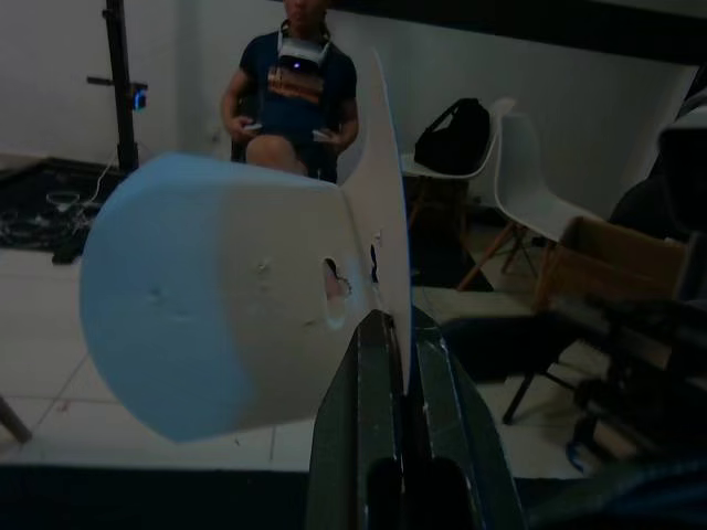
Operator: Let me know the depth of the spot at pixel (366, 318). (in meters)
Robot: approximately 0.090 meters
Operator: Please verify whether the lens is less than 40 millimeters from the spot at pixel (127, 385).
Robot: no
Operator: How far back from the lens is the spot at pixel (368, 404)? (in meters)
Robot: approximately 0.072 meters
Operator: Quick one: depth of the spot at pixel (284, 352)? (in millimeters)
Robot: approximately 119 millimeters
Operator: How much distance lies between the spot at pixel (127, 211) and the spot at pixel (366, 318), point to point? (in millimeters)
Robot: approximately 63 millimeters
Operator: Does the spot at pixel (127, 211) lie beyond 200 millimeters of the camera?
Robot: no
